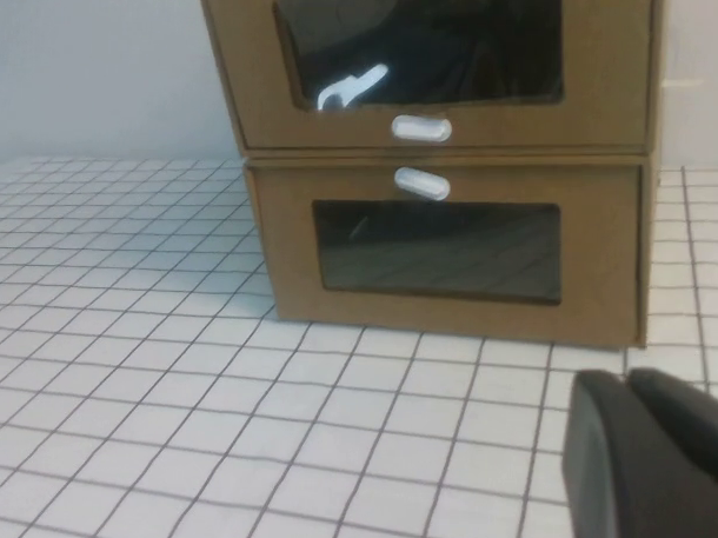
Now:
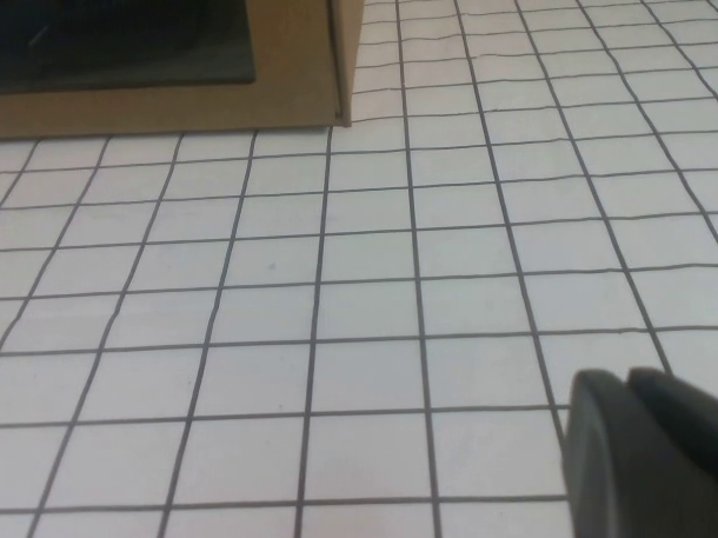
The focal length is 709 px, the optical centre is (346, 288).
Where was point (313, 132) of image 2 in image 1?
[608, 350]
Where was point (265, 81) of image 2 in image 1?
[569, 305]
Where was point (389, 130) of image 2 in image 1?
[685, 358]
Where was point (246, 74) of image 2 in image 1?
[551, 297]
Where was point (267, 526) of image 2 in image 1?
out of view
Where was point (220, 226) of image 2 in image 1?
[521, 435]
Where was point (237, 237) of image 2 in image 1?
[537, 448]
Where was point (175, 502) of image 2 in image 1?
out of view
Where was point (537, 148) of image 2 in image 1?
out of view
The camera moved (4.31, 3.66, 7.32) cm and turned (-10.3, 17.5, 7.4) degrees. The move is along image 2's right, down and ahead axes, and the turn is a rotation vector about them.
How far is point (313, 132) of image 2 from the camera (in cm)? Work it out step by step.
In image 1: (608, 350)
Lens distortion: small
Corrected for the turn = (608, 350) rotated by (10.3, -17.5, -7.4) degrees = (378, 203)
Disparity in y = 203 - 132 = 71 px
Pixels from centre = 203 - 288 = -85 px
Depth = (focal length * move down - pixels from centre * move ahead) / disparity = (709 * 3.66 - (-85) * 7.32) / 71 = (2594.94 - (-622.2)) / 71 = 3217.14 / 71 = 45.3 cm
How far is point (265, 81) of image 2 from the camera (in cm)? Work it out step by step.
In image 1: (569, 305)
Lens distortion: small
Corrected for the turn = (569, 305) rotated by (10.3, -17.5, -7.4) degrees = (339, 164)
Disparity in y = 164 - 81 = 83 px
Pixels from centre = 164 - 288 = -124 px
Depth = (focal length * move down - pixels from centre * move ahead) / disparity = (709 * 3.66 - (-124) * 7.32) / 83 = (2594.94 - (-907.68)) / 83 = 3502.62 / 83 = 42.2 cm
